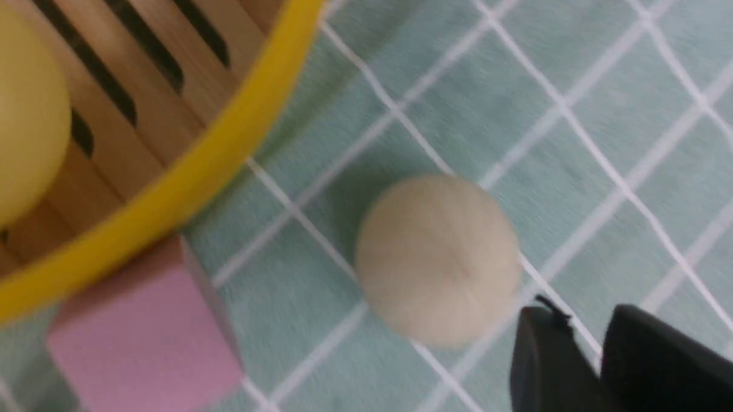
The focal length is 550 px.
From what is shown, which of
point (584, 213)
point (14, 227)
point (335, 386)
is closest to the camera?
point (14, 227)

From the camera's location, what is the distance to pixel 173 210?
0.389ft

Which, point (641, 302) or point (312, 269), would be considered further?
point (641, 302)

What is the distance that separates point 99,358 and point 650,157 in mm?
197

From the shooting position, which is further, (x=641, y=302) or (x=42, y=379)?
(x=641, y=302)

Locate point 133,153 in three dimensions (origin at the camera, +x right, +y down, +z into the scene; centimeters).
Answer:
(-6.9, -1.6, 16.4)

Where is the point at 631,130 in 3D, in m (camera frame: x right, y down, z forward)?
(0.100, -0.028, 0.208)

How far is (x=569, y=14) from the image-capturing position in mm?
203

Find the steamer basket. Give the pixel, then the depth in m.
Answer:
[189,173], 0.116 m

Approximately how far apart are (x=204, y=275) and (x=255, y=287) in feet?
0.057

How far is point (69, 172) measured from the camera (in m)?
0.161

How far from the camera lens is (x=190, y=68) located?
0.549 feet

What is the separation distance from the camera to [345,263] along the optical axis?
0.184 metres

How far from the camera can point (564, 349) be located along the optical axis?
0.318 feet

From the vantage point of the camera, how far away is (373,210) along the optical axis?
18.0 cm

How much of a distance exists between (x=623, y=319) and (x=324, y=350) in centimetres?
10.2

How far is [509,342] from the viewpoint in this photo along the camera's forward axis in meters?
0.199

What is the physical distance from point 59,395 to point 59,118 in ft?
0.293
